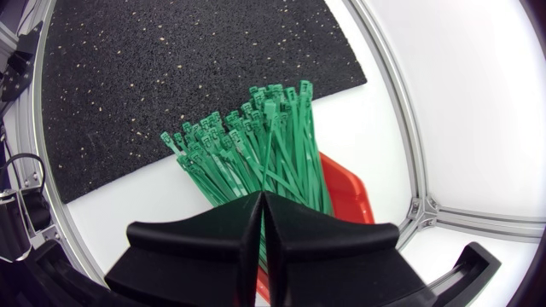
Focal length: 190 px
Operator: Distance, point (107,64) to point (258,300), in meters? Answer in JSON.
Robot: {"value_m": 0.456}
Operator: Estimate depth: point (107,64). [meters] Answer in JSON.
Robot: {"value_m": 0.199}
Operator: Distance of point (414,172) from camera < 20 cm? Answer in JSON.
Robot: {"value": false}
